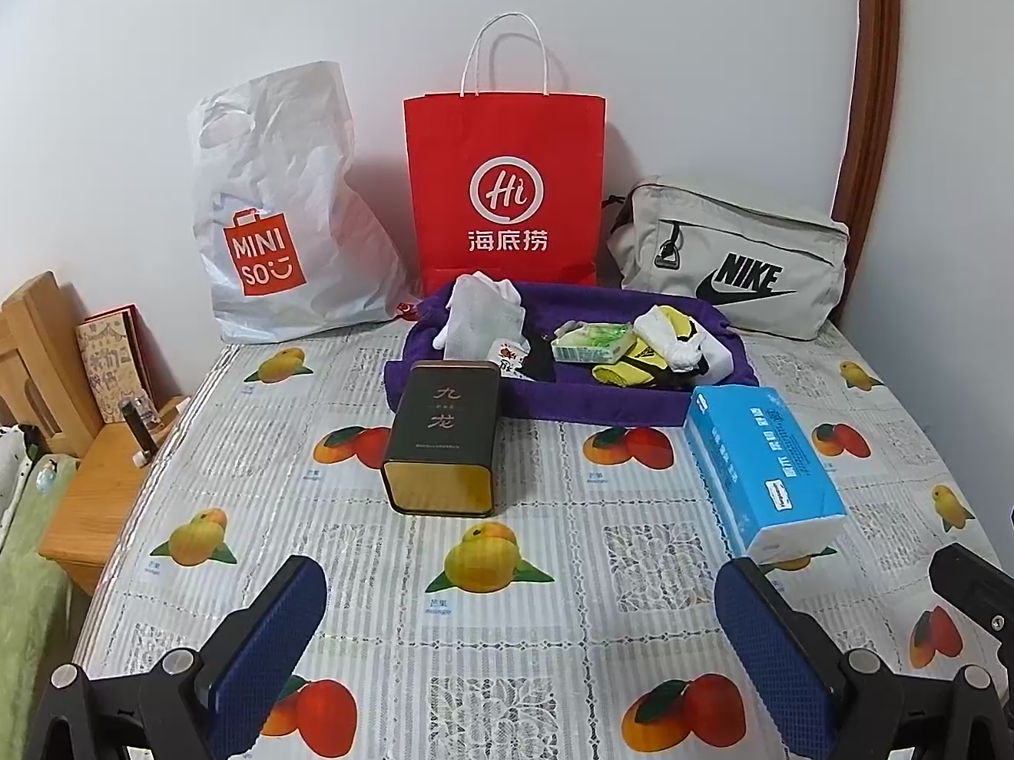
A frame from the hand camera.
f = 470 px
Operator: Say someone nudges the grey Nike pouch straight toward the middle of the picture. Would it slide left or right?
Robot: Left
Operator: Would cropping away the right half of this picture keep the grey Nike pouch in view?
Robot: No
